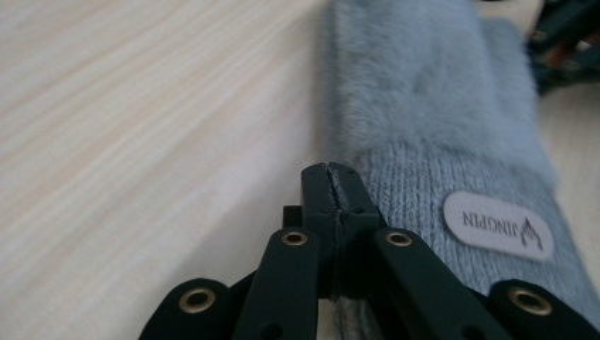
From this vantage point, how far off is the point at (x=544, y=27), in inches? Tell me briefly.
Measured from the camera, the point at (x=544, y=27) is 6.9 in away.
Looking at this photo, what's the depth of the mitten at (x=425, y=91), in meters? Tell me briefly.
The estimated depth of the mitten at (x=425, y=91) from the camera is 0.162 m.
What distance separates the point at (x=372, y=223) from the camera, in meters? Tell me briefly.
The point at (x=372, y=223) lies at roughly 0.082 m from the camera.
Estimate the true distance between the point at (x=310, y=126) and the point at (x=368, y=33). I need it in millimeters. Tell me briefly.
The distance from the point at (x=310, y=126) to the point at (x=368, y=33) is 64 mm.
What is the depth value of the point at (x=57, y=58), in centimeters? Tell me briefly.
The depth of the point at (x=57, y=58) is 18.1 cm.
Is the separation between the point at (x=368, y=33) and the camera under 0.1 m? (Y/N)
N
